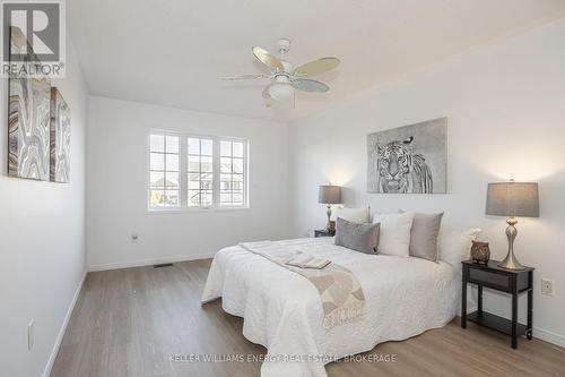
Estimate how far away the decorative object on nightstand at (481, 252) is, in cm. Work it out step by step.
Edge pixels: (480, 241), (480, 264)
Actual size ≈ 20.3 cm
Size in pixels = 264 - 241 = 23 px
Focal length ≈ 300 px
Depth = focal length * actual size / size in pixels = 300 * 20.3 / 23 = 264.8 cm
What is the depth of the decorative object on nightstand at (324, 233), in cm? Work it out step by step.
Edge pixels: (314, 233), (334, 233)
Actual size ≈ 30.9 cm
Size in pixels = 334 - 314 = 20 px
Depth = focal length * actual size / size in pixels = 300 * 30.9 / 20 = 463.5 cm
